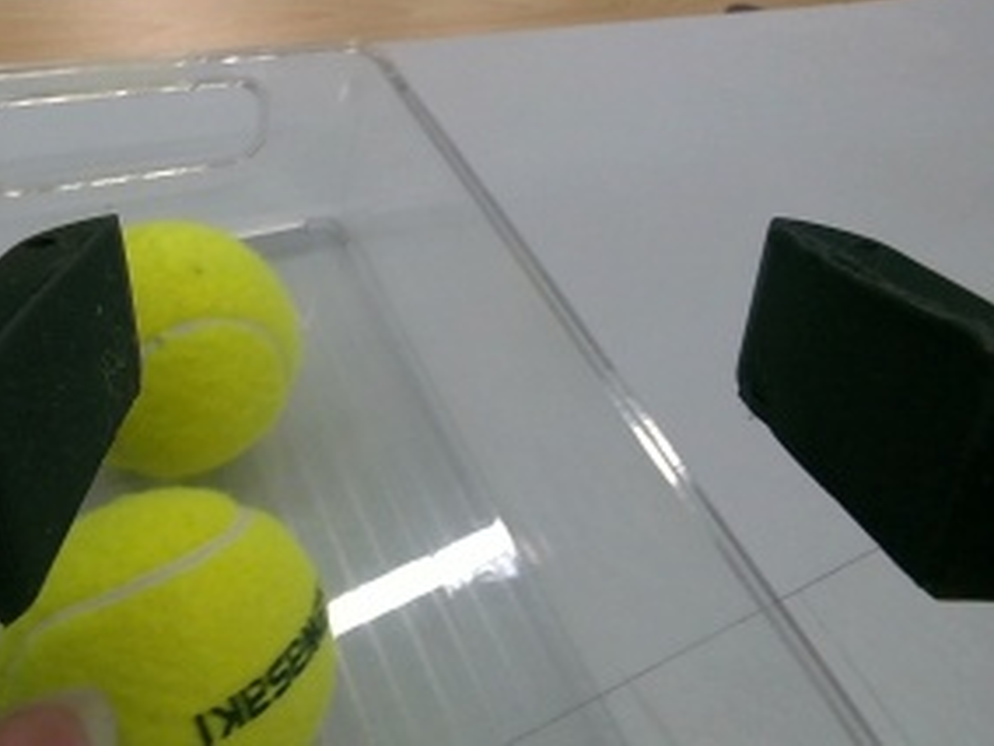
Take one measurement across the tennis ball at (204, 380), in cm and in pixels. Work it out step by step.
Actual size ≈ 6.0 cm
Endpoints: (198, 470), (216, 232)
Size in pixels = √((216 − 198)² + (470 − 232)²) = 239 px
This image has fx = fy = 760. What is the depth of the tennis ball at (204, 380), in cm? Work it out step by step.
Distance = focal length × actual size ÷ size in pixels = 760 × 6.0 ÷ 239 = 19.1 cm
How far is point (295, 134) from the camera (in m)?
0.262
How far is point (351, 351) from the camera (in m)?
0.253
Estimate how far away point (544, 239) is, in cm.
30.9
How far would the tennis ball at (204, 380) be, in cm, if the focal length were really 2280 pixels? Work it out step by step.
Distance = focal length × actual size ÷ size in pixels = 2280 × 6.0 ÷ 239 = 57.2 cm
